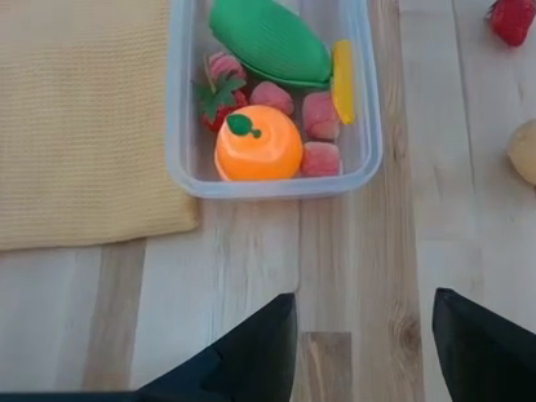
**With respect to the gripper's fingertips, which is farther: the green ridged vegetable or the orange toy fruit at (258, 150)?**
green ridged vegetable

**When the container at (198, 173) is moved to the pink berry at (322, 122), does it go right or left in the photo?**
right

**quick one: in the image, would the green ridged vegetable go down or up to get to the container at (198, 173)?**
down

